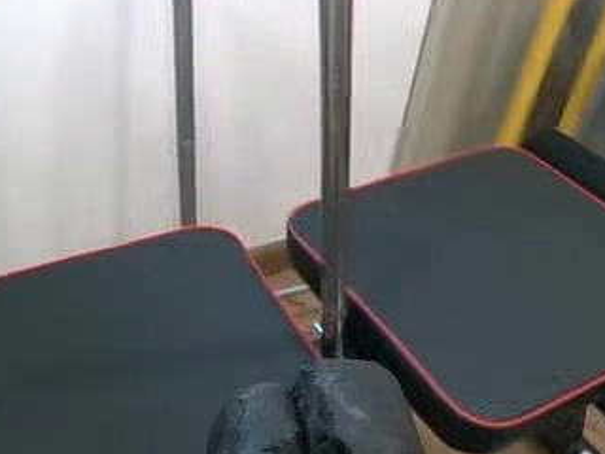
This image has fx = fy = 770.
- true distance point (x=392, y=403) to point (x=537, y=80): 1.320m
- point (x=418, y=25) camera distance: 1.174m
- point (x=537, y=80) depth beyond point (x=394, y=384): 1.230m
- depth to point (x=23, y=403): 0.498m
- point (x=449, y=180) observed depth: 0.775m
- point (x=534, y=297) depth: 0.647m
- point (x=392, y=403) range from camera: 0.089m
